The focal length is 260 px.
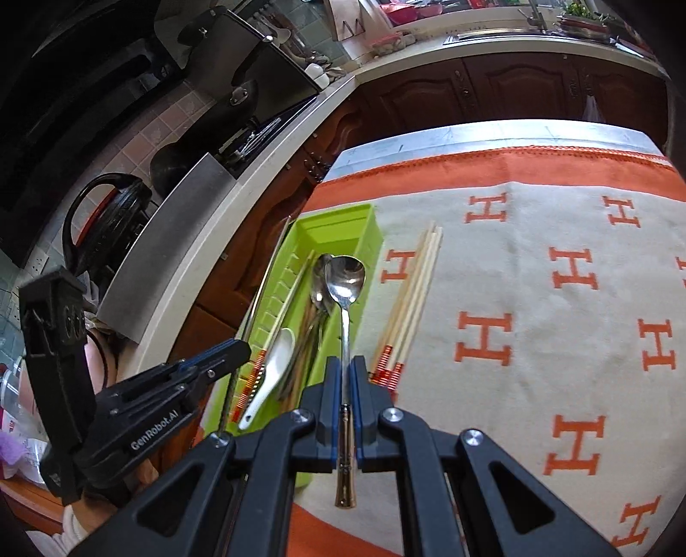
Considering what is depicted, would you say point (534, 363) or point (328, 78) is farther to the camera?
point (328, 78)

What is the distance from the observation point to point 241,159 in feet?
1.696

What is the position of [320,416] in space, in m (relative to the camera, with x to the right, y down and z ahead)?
(-0.008, 0.039, 0.079)

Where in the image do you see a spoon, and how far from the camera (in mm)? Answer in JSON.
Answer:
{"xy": [345, 283], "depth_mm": 157}

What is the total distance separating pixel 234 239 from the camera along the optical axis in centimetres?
42.0

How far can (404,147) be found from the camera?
408 millimetres

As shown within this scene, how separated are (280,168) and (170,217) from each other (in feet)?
0.754

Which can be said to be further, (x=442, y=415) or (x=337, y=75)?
(x=337, y=75)

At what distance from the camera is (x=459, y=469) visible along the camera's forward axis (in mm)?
60

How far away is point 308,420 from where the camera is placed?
0.249 ft

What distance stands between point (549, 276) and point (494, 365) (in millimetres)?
95

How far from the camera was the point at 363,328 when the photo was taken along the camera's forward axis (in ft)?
0.827

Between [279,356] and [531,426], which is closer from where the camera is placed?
[531,426]

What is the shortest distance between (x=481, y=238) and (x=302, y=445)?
246mm

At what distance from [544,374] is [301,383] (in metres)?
0.218

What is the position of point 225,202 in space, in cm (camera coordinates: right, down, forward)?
(-21.0, -16.4, 41.1)

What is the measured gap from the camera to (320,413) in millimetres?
80

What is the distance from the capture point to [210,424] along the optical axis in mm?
230
